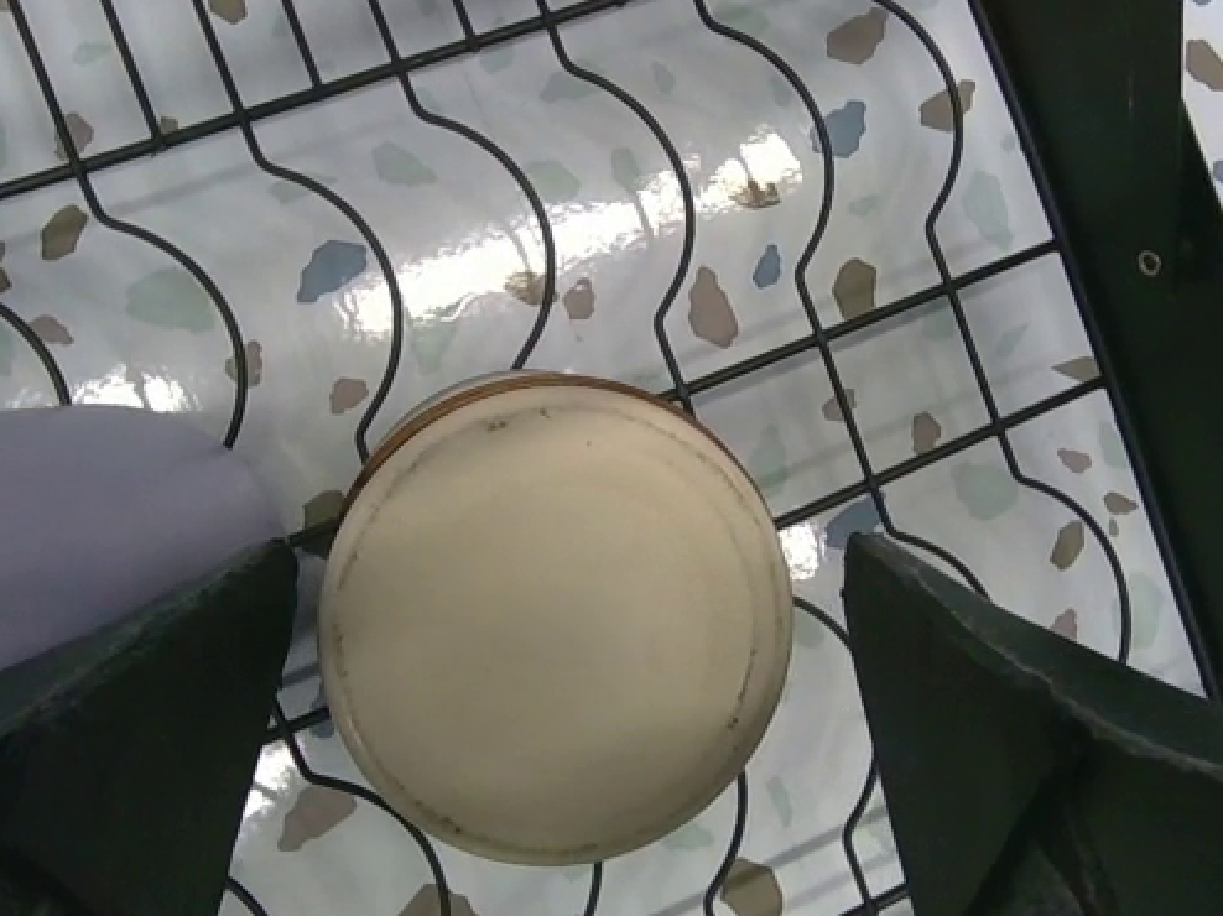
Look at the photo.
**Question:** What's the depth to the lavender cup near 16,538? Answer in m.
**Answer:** 0.112 m

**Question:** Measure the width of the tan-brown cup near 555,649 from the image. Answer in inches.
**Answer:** 2.5 in

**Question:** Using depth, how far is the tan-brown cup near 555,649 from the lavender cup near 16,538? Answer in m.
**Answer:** 0.066 m

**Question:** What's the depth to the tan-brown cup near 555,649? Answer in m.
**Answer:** 0.126 m

